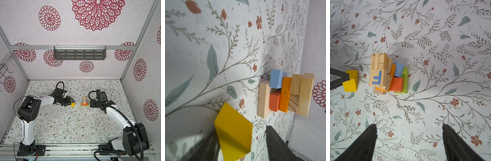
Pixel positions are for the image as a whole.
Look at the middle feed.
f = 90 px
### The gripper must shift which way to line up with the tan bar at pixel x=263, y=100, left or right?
right

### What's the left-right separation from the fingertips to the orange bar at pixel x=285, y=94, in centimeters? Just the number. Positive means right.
+7.2

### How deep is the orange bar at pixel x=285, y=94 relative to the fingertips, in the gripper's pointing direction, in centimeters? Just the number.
6.7

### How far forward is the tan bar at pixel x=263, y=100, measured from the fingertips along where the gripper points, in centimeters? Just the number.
6.3

